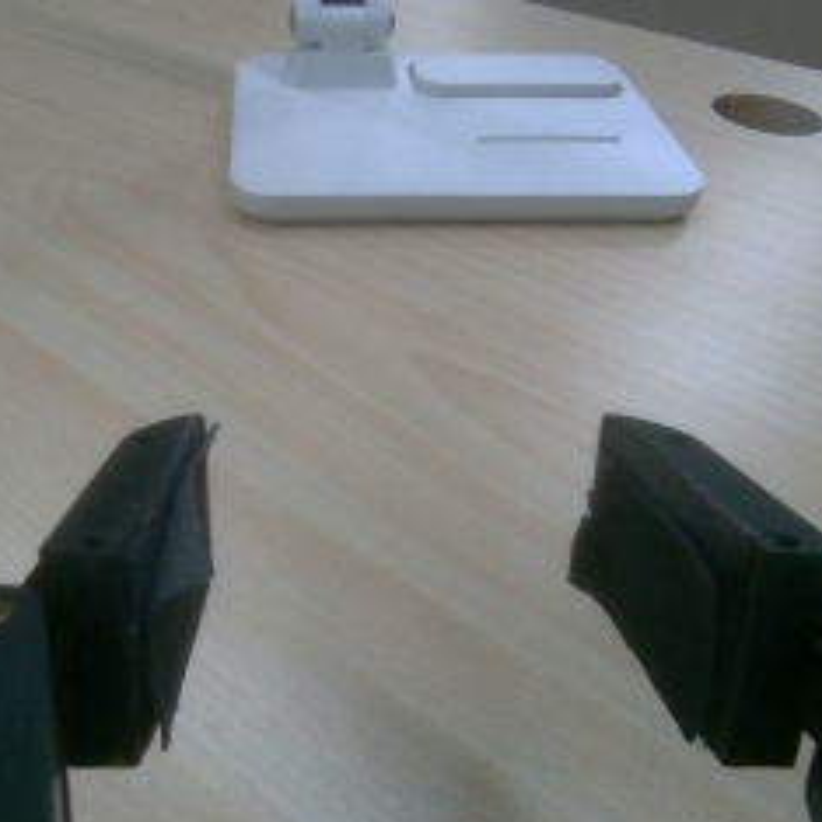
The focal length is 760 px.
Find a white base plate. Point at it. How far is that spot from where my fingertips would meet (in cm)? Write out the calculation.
Where the fingertips would meet: at (391, 464), depth ≈ 11.2 cm
White base plate: at (484, 138), depth ≈ 28.3 cm
Forward = object depth - fingertip depth = 28.3 - 11.2 = 17.1 cm
Right of the fingertips ≈ 4.8 cm
Down from the fingertips ≈ -11.1 cm
Straight-line distance = √(forward² + right² + down²) = √(17.1² + 4.8² + (-11.1)²) = 20.9 cm
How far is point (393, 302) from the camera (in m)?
0.233
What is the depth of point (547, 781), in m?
0.133
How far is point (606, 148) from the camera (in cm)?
28.1
